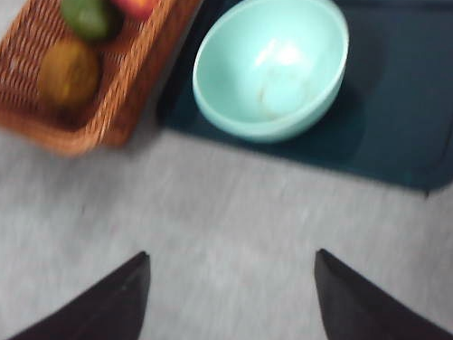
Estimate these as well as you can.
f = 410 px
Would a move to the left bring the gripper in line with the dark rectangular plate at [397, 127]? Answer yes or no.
no
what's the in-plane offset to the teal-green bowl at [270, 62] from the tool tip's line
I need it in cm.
Approximately 3.5 cm right and 2.7 cm up.
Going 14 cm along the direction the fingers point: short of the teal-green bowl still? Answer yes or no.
yes
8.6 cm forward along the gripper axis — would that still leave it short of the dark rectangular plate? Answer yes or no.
yes
